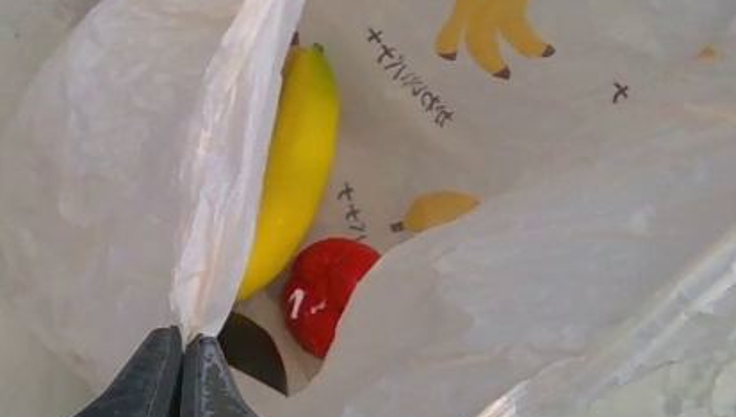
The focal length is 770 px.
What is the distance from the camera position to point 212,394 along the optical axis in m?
0.105

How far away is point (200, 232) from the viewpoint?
139 millimetres

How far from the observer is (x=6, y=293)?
0.329 metres

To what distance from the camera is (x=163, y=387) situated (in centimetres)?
10.7
